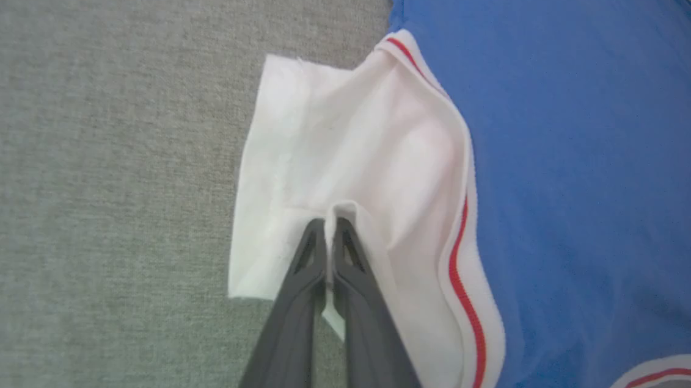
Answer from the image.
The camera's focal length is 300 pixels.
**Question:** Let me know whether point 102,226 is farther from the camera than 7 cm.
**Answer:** Yep.

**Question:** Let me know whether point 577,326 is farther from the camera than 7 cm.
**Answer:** Yep.

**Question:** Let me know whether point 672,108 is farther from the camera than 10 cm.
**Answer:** Yep.

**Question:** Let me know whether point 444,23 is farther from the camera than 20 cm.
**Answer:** Nope.

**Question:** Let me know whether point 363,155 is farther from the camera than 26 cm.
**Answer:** Nope.

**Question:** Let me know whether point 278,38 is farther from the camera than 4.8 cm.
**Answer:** Yep.

